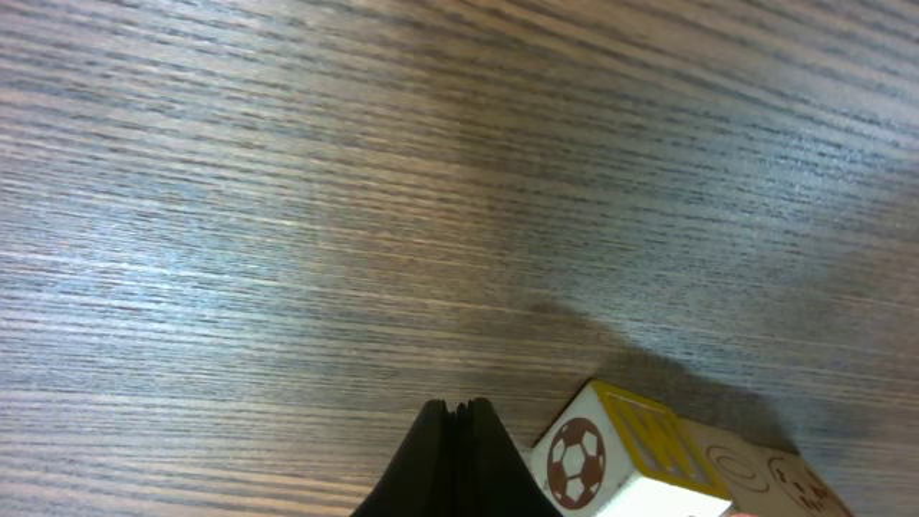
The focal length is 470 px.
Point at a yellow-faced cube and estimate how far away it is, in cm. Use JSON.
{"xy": [621, 466], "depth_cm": 10.0}
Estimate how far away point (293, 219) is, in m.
0.093
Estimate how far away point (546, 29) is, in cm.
8.2
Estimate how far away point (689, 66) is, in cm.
8.7
